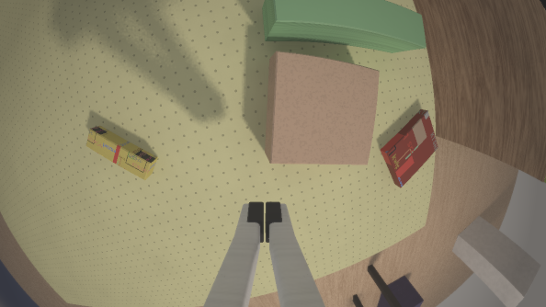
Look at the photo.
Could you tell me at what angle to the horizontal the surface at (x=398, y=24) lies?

0°

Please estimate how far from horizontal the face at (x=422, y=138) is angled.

0°

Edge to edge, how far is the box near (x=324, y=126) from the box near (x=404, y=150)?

34 mm

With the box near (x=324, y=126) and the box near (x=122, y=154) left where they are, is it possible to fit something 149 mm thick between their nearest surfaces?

no

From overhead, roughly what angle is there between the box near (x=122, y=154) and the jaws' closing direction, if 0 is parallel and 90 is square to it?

31°

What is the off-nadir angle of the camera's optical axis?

19°

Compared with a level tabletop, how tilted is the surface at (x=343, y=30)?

88°

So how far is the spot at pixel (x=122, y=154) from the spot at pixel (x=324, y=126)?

146 mm

